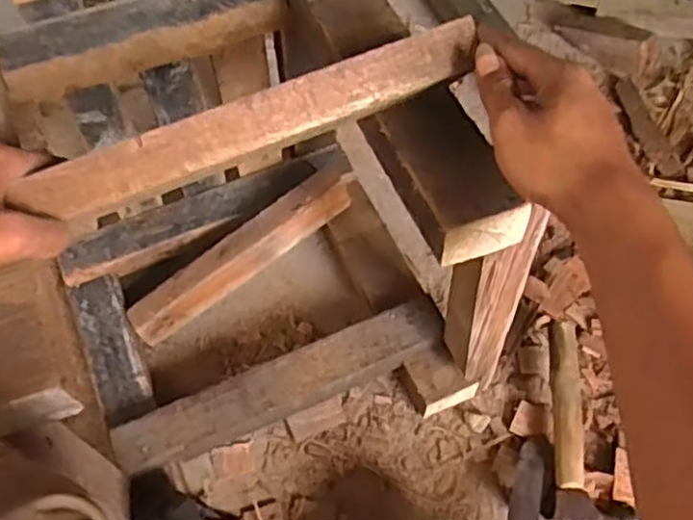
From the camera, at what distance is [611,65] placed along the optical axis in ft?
3.320

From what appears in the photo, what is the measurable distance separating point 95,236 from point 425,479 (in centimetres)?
47.2

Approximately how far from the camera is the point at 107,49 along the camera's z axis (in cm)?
59.0

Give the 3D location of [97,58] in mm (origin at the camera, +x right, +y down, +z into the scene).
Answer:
(-211, -170, 592)

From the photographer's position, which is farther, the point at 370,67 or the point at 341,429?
the point at 341,429

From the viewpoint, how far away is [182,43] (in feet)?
2.012

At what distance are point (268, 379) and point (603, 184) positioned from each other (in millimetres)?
465

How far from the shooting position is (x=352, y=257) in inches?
32.68

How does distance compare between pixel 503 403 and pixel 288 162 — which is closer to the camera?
pixel 503 403

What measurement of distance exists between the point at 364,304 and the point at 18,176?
0.485 metres

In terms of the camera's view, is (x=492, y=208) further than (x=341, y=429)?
No

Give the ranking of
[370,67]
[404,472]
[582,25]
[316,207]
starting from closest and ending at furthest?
[370,67] → [404,472] → [316,207] → [582,25]

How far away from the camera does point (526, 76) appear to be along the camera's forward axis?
0.410 m

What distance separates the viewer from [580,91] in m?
0.375

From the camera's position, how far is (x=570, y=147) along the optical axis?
1.187 ft

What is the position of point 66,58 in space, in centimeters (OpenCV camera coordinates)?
(-23.1, -16.6, 57.7)

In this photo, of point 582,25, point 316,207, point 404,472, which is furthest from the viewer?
point 582,25

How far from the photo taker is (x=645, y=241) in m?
0.319

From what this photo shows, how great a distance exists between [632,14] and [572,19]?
8.4 cm

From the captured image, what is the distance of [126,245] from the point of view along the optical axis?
840mm

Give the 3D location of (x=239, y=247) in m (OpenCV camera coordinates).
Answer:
(-0.123, -0.015, 0.803)

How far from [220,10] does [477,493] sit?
531mm

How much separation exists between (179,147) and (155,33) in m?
0.226
